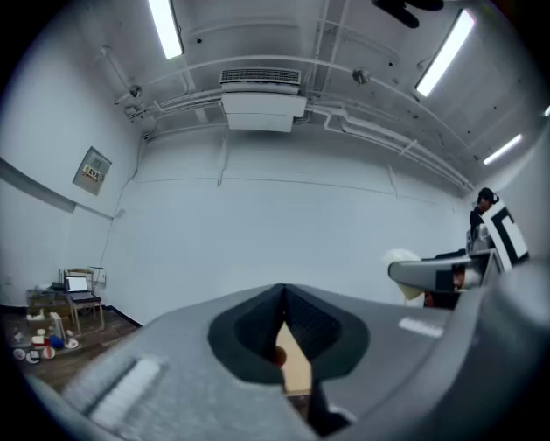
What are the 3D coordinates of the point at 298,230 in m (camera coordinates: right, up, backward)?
(0.240, -0.103, -1.326)

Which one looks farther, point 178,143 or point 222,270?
point 178,143

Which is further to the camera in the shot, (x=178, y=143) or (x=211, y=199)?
(x=178, y=143)

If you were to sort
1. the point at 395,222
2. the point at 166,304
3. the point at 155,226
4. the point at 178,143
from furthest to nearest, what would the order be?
the point at 178,143 > the point at 395,222 > the point at 155,226 > the point at 166,304

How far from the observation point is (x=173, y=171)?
144.4cm

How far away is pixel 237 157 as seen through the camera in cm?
154.3

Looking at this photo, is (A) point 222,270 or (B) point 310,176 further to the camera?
(B) point 310,176

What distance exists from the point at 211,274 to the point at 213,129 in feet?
6.452

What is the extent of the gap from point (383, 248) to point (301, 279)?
1.082 m

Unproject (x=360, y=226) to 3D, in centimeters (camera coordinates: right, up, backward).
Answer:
(99.0, -6.6, -136.9)

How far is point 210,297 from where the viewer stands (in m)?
1.106

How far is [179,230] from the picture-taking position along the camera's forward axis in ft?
4.142

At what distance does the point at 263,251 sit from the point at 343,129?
5.425 feet

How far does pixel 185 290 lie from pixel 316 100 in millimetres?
2476

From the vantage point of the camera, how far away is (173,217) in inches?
51.01

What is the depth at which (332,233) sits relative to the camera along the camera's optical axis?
52.52 inches

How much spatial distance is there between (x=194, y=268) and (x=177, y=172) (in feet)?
3.999

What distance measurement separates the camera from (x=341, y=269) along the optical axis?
123.4cm

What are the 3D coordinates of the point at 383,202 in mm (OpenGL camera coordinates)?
(1458, 241, -1473)

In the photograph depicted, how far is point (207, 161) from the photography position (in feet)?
4.909

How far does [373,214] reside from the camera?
55.75 inches

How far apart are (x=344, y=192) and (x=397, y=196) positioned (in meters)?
0.950

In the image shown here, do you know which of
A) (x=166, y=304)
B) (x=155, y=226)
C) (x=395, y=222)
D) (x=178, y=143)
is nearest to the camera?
(x=166, y=304)
